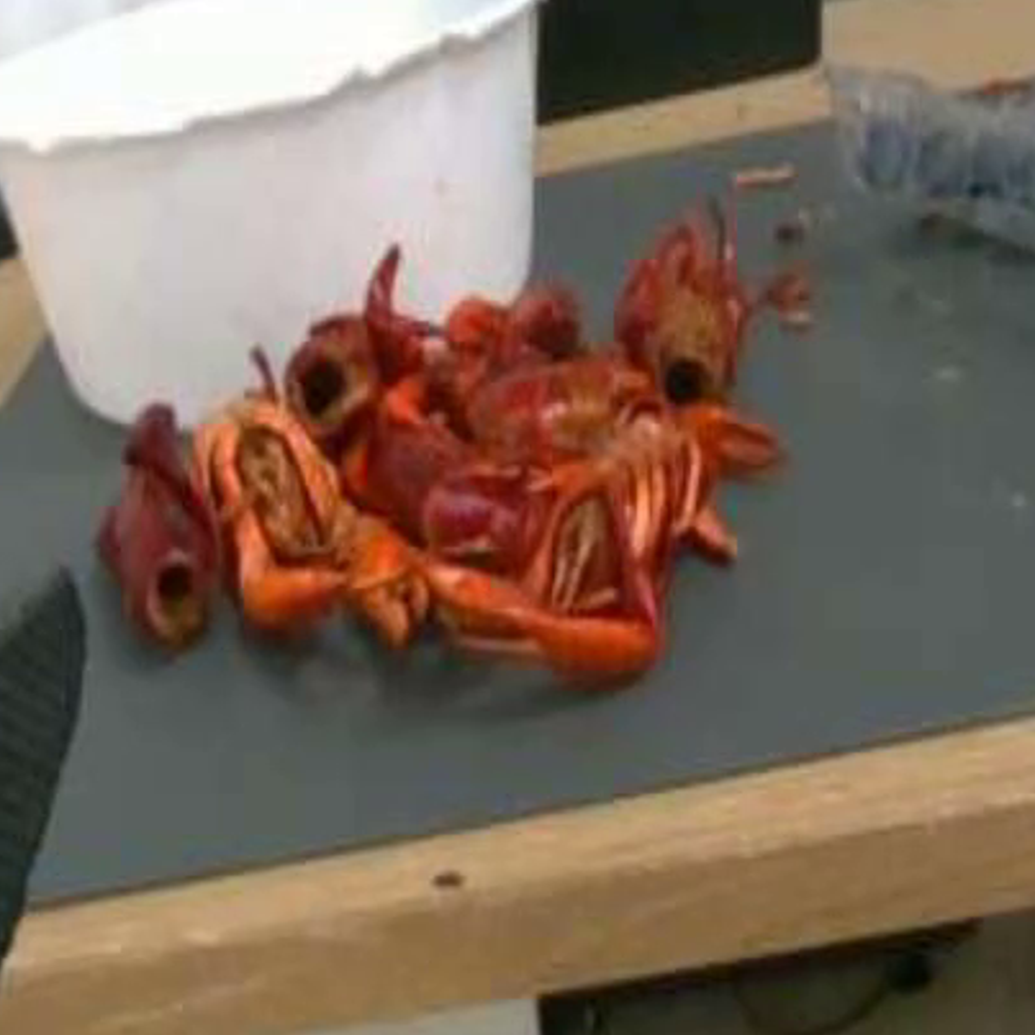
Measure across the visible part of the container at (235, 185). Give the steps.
Real size ≈ 19.1 cm
Edges: (26, 269), (532, 68)
Size in pixels = sqrt((532 - 26)^2 + (269 - 68)^2) = 544 px
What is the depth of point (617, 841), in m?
0.258
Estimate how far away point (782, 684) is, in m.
0.286
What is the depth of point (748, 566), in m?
0.326
